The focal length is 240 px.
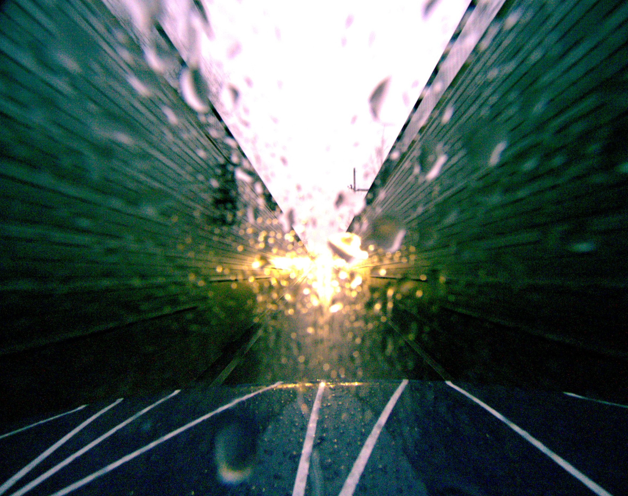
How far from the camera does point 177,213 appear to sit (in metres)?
4.55

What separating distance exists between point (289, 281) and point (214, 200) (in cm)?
1034

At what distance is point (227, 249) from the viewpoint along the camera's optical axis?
682 cm

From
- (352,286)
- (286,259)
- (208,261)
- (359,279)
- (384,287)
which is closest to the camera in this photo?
(208,261)

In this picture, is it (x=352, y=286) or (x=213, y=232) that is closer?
(x=213, y=232)

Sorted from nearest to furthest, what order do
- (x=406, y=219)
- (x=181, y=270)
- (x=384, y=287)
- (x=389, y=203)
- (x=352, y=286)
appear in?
(x=181, y=270) → (x=406, y=219) → (x=389, y=203) → (x=384, y=287) → (x=352, y=286)

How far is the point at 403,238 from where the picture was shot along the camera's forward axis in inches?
263

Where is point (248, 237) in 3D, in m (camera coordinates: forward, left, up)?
(8.71, 2.31, 0.35)

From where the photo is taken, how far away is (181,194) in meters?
4.74

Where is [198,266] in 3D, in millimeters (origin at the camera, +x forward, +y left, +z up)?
(5262, 2446, -392)

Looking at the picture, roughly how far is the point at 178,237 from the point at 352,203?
22658 millimetres

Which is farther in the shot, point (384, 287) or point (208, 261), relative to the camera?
point (384, 287)

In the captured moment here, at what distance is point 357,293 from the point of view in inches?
407

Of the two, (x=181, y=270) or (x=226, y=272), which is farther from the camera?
(x=226, y=272)

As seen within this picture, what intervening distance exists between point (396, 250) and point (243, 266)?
4.92 meters

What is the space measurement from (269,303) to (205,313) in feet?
11.4

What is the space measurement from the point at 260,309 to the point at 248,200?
3.84 m

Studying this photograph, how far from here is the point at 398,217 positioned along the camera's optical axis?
280 inches

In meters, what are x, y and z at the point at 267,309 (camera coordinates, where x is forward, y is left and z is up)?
(7.60, 1.46, -1.93)

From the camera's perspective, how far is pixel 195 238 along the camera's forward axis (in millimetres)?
5130

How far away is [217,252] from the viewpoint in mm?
6173

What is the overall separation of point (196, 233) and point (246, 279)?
137 inches

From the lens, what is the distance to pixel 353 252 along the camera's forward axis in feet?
59.1
